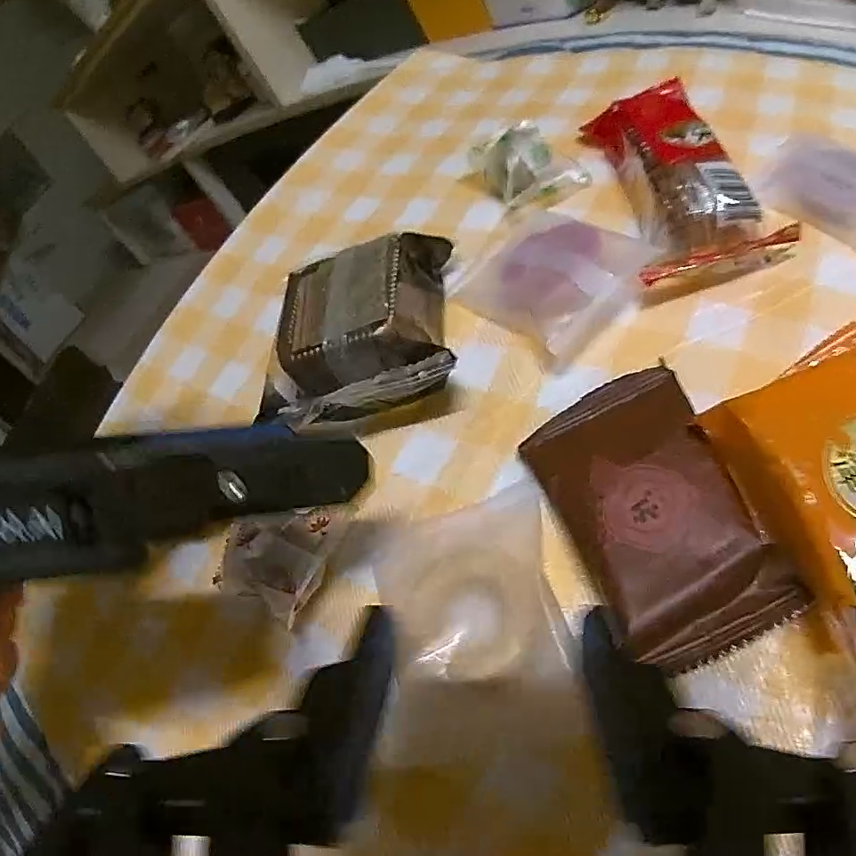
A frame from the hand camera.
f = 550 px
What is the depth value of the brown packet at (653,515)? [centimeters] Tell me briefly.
13.9 cm, roughly.
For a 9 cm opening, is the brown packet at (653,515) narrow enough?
yes
